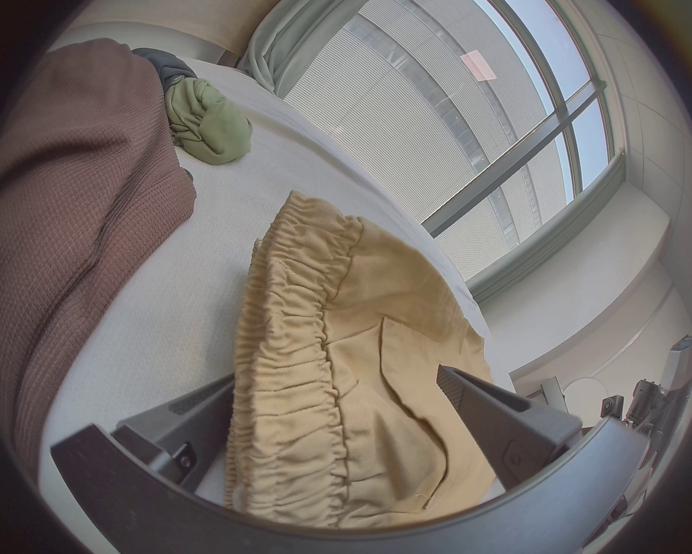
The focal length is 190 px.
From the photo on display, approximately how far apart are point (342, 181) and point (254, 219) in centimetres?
27.8

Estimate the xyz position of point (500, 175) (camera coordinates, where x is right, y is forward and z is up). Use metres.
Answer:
(1.069, 0.958, 0.706)

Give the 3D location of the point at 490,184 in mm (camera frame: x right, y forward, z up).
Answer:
(1000, 1010, 642)

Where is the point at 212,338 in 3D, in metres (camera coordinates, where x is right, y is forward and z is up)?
(-0.060, 0.070, -0.028)

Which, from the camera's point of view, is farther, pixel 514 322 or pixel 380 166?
pixel 514 322

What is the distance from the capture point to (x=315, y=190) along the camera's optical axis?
0.774ft

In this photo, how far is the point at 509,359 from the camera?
4.209 ft

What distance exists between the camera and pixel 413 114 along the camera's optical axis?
0.844 m

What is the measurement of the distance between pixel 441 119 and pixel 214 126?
4.318ft

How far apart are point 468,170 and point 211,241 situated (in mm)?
1554

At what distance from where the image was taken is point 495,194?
107.4 centimetres

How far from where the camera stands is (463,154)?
0.996m

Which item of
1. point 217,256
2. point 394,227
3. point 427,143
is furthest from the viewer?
point 427,143

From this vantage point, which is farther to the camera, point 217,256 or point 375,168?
point 375,168

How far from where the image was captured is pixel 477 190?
1.082 meters

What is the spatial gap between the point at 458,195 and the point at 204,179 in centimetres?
152.9

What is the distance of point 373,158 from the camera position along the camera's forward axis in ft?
3.406

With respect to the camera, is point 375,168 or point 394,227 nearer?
point 394,227

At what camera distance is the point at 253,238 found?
0.394ft

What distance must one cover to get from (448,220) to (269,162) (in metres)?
1.364

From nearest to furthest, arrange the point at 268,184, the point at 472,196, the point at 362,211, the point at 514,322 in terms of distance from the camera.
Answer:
the point at 268,184
the point at 362,211
the point at 472,196
the point at 514,322

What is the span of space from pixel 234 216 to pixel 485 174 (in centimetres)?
159.9

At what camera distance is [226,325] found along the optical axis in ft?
0.258
